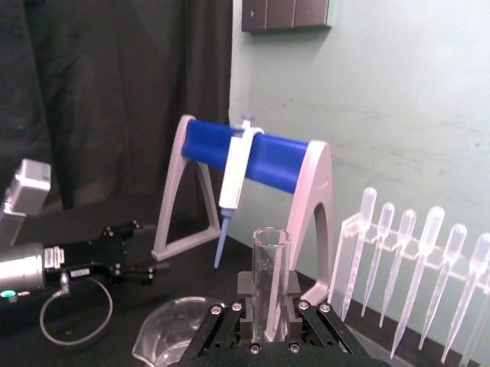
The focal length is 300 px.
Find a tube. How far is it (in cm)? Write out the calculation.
Pixel: (262, 323)
Edges: (252, 284), (287, 285)
Span in pixels = √((287 − 252)² + (285 − 284)²) = 35 px
True span ≈ 1.6 cm
Depth = focal length × true span / span in pixels = 300 × 1.6 / 35 = 13.7 cm
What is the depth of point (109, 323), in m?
0.436
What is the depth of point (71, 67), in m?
0.688
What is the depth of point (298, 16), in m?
0.729
